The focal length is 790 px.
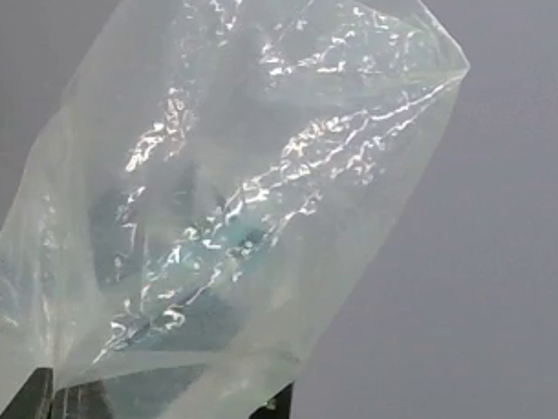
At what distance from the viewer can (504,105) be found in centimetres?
79.0

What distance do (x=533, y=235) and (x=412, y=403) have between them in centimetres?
19.3

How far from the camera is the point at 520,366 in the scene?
2.599ft

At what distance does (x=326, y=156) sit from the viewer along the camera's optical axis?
17.4 centimetres

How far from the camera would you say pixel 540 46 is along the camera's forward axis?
30.90 inches

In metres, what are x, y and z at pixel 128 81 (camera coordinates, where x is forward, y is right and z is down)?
(0.168, -0.032, -0.027)

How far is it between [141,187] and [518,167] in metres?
0.673

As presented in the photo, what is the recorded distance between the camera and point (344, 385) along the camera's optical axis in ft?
2.687

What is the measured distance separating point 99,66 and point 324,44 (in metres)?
0.049

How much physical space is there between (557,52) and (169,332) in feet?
2.290

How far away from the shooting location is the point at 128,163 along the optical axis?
0.161 metres

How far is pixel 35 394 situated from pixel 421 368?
722mm

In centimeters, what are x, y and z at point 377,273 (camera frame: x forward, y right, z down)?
(81.2, 9.2, 6.4)

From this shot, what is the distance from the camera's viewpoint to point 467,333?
0.799 metres

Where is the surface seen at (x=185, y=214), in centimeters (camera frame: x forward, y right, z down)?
(16.0, -1.9, 0.1)

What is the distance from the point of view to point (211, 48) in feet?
0.567

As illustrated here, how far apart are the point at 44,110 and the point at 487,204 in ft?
1.543

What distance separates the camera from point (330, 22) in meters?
0.182
